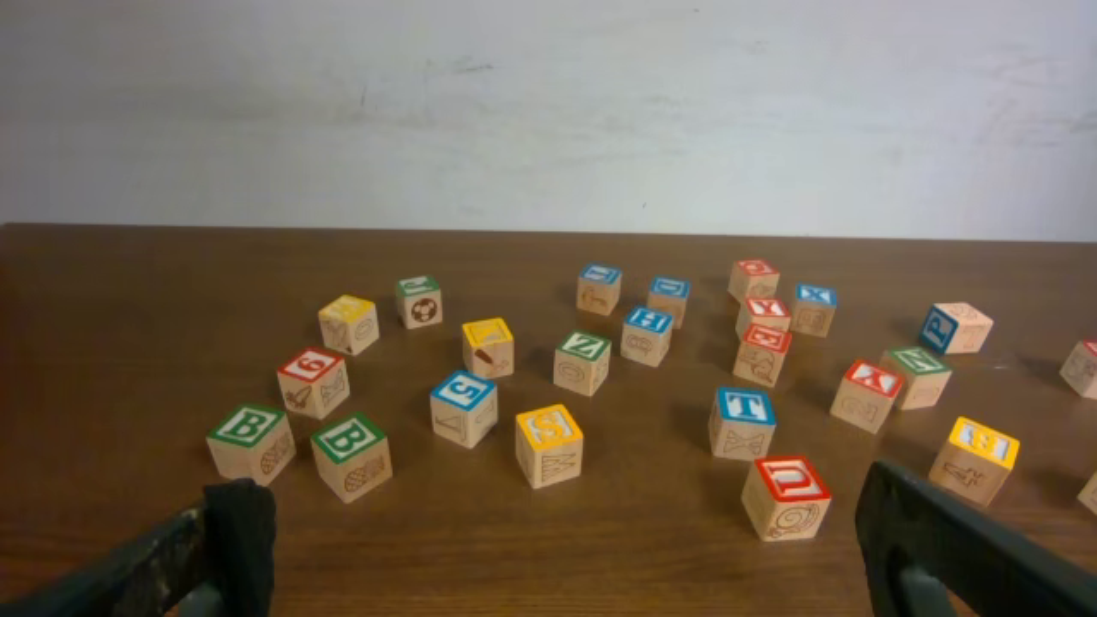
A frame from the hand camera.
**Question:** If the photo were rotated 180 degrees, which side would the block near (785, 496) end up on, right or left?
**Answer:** Left

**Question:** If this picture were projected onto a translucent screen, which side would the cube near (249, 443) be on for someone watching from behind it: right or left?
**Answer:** Right

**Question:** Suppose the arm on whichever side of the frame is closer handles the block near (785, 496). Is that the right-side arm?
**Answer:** Yes

